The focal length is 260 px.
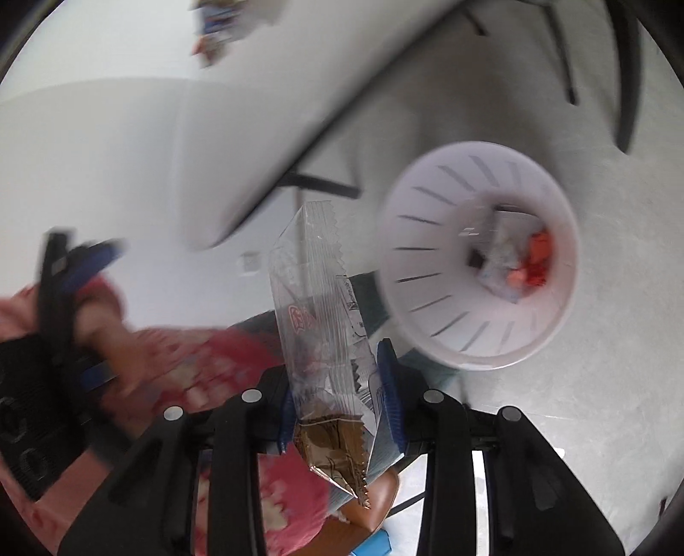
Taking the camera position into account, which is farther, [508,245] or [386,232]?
[508,245]

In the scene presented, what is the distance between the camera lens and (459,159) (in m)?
0.243

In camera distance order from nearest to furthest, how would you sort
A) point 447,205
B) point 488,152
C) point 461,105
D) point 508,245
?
point 488,152 → point 447,205 → point 508,245 → point 461,105

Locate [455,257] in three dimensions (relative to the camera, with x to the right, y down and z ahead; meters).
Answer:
(0.190, -0.041, 0.413)

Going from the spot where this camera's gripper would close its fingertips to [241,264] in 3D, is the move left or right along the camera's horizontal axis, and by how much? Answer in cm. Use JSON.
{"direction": "left", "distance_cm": 39.9}

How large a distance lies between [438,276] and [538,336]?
7.36 inches

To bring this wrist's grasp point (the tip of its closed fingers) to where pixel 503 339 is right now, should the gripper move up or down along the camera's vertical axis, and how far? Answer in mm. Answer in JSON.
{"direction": "down", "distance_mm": 44}

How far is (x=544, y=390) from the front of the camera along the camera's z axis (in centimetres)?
56.1

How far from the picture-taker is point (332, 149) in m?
1.025

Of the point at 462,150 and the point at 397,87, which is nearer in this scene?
the point at 462,150

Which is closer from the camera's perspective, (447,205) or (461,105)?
(447,205)

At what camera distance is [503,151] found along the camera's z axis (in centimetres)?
19.4

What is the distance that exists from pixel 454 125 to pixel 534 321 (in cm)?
58.5

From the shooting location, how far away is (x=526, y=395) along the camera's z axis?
606 millimetres

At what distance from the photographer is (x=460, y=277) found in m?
0.427

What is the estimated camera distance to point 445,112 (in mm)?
621

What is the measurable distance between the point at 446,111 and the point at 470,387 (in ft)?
2.909

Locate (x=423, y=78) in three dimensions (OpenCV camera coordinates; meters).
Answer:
(0.270, -0.673, 0.651)

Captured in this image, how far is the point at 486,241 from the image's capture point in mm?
406

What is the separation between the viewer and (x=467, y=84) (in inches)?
21.55

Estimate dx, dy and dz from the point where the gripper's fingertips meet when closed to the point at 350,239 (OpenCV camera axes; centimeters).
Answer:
(3.2, -19.6, 85.5)

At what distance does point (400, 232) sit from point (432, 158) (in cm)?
10.8

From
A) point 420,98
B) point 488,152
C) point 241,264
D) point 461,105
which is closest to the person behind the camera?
point 488,152

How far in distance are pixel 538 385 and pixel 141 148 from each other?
126.4 centimetres

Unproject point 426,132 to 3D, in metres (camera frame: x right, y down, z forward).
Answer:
(0.255, -0.448, 0.673)

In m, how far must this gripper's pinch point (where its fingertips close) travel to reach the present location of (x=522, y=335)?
0.291

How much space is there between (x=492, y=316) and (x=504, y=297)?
1.57 inches
